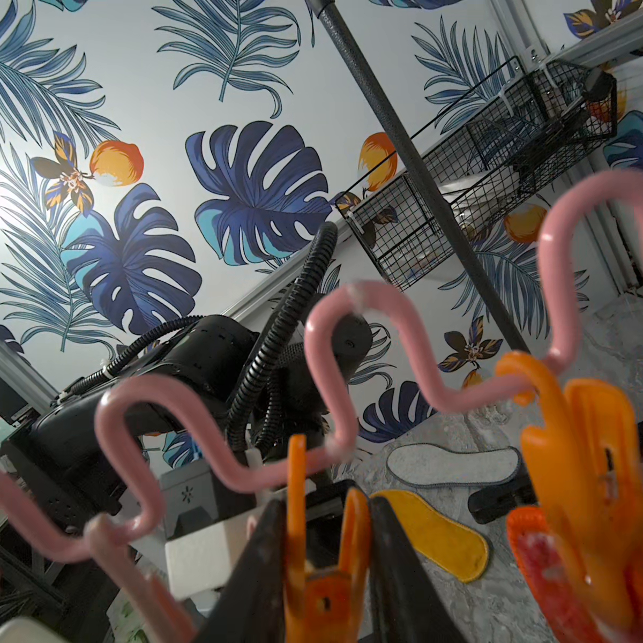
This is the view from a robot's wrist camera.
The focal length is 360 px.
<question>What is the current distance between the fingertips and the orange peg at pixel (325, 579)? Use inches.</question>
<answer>0.8in</answer>
